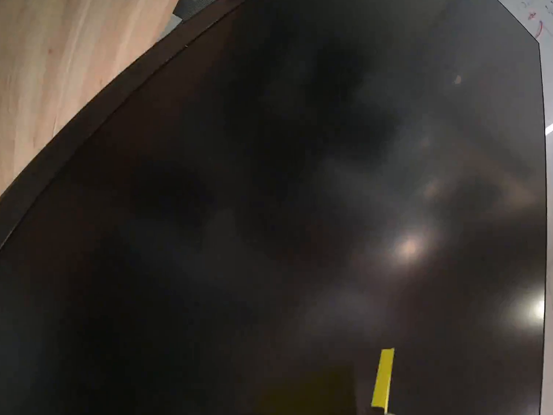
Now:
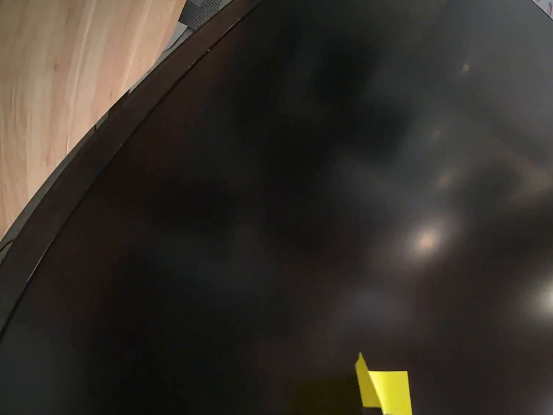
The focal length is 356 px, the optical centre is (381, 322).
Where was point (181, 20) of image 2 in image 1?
[176, 13]
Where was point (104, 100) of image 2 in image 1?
[93, 86]
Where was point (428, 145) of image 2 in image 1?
[409, 154]
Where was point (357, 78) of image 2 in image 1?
[345, 84]
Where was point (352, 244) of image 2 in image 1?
[331, 243]
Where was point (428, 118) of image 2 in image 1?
[411, 128]
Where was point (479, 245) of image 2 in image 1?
[453, 252]
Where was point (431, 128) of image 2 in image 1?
[414, 138]
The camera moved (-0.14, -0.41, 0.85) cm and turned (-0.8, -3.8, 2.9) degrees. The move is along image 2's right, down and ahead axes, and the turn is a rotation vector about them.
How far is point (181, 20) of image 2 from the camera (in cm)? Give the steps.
Match in image 1: (176, 13)
Lens distortion: too large to triangulate
Estimated depth ≈ 79.0 cm
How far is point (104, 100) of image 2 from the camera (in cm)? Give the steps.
Match in image 1: (93, 86)
Lens distortion: too large to triangulate
Estimated depth ≈ 49.4 cm
